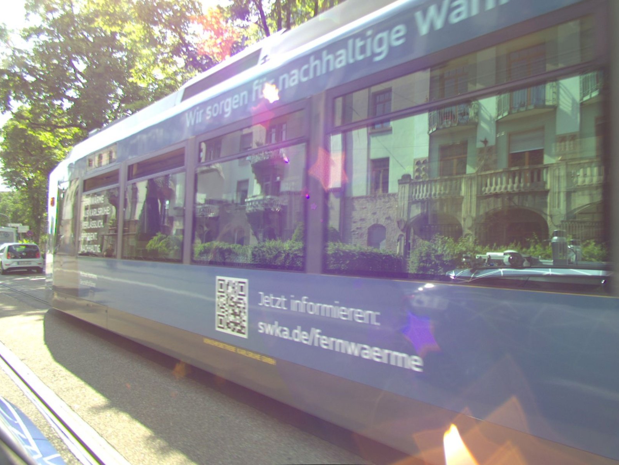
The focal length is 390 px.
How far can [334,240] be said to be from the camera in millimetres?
2541

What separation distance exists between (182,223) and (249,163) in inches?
112

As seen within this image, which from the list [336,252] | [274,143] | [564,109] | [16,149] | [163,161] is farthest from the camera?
[16,149]

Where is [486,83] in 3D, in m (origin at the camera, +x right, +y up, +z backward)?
(0.89, 0.72, -1.90)

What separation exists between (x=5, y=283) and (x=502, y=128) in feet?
57.2

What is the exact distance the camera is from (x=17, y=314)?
26.9 feet

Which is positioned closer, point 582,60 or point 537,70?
point 582,60

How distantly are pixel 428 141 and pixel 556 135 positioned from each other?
130cm

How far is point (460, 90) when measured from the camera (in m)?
2.01

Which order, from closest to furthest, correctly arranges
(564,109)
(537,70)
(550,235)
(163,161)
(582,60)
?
(582,60)
(537,70)
(564,109)
(550,235)
(163,161)

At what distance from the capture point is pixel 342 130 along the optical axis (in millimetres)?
2561

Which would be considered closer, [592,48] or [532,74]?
[592,48]

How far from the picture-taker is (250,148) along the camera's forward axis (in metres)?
3.19

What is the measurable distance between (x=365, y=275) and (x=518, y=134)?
2.20m

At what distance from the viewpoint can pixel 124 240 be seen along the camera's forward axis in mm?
5124

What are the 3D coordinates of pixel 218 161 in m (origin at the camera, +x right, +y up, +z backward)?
(-0.87, 0.67, -3.76)

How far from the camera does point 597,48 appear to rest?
1.65 m

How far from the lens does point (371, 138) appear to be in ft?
8.15

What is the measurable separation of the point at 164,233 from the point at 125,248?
1.27 metres

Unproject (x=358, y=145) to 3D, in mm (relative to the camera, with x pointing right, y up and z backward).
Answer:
(324, 558, -2534)

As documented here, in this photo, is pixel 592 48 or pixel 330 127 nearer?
pixel 592 48

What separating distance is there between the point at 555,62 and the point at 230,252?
2702 mm

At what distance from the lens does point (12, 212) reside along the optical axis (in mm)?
69687
